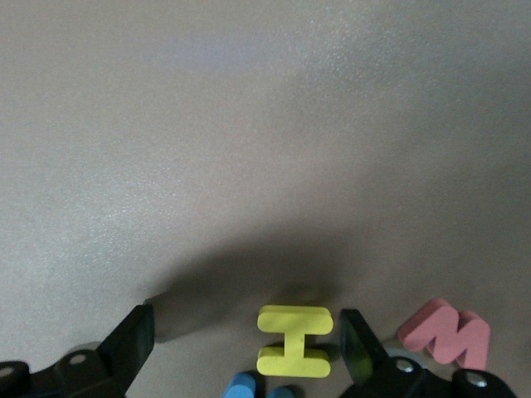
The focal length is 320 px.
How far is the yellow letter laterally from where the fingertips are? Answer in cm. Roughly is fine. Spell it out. right: two centimetres
